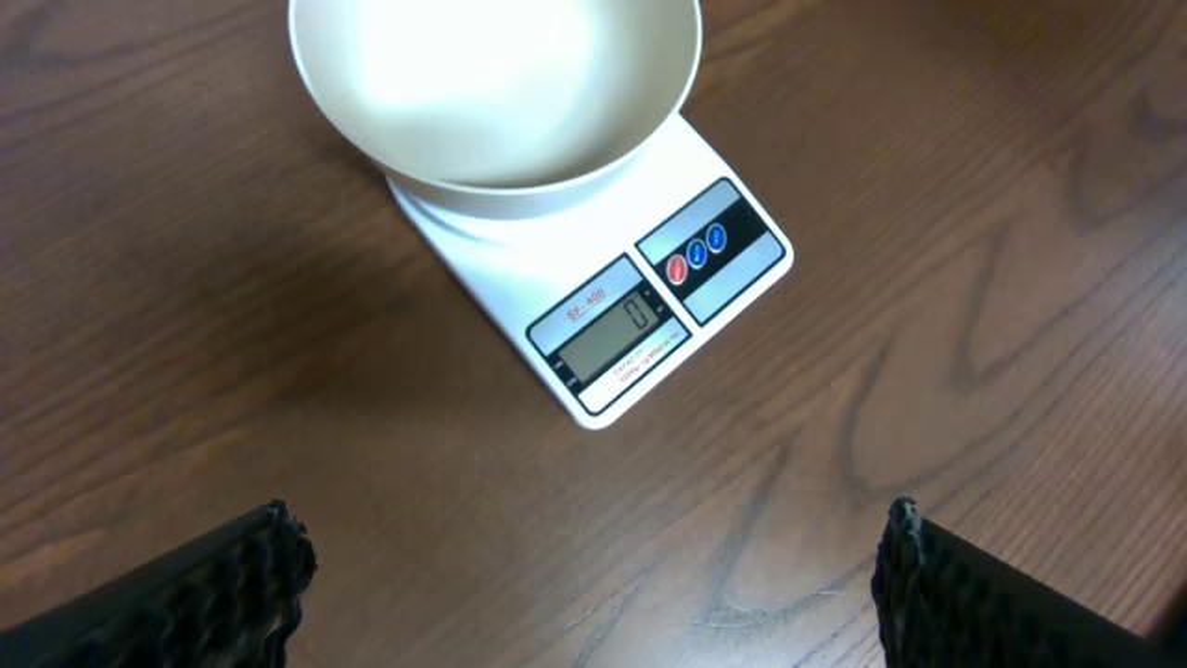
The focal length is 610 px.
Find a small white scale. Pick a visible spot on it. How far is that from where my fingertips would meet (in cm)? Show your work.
Where the fingertips would meet: pixel (592, 547), depth ≈ 9.5 cm
Small white scale: pixel (612, 281), depth ≈ 30.7 cm
Ahead = object depth - fingertip depth = 30.7 - 9.5 = 21.2 cm
Right of the fingertips ≈ 0.8 cm
Down from the fingertips ≈ -6.1 cm
Straight-line distance = √(ahead² + right² + down²) = √(21.2² + 0.8² + (-6.1)²) = 22.1 cm
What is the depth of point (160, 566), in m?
0.07
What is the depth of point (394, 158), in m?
0.28
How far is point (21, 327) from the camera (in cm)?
29.1
